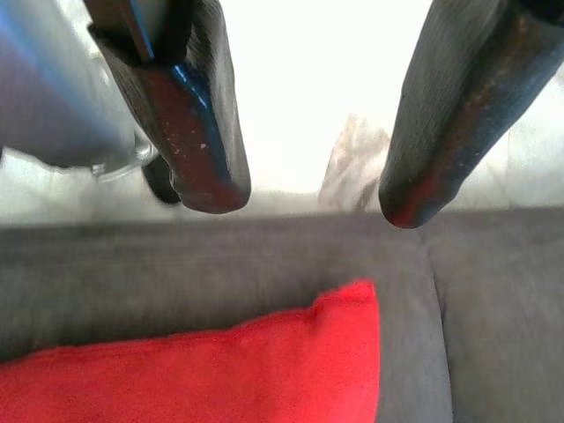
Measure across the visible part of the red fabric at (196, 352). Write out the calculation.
Physical span ≈ 20.9 cm
Opposite edges: (45, 352), (379, 352)
Apparent span = 379 - 45 = 334 px
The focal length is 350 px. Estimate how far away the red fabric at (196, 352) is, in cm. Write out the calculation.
Distance = focal length × physical span / apparent span = 350 × 20.9 / 334 = 21.9 cm
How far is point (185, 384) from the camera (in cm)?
19.4
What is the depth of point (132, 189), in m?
0.615
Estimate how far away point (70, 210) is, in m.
0.598
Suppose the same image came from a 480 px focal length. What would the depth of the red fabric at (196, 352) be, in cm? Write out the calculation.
Distance = focal length × physical span / apparent span = 480 × 20.9 / 334 = 30.0 cm
